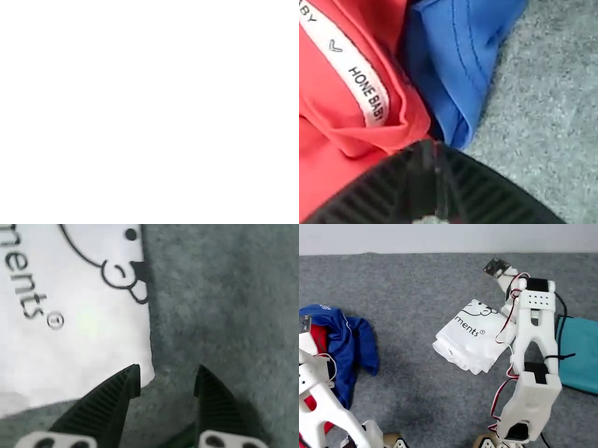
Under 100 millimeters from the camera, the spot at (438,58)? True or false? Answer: False
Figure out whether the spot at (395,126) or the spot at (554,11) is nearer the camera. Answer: The spot at (395,126)
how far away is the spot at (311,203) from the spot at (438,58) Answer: About 83 millimeters
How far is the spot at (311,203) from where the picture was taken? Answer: About 209 millimeters
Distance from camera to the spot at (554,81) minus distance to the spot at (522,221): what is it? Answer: About 119 millimeters
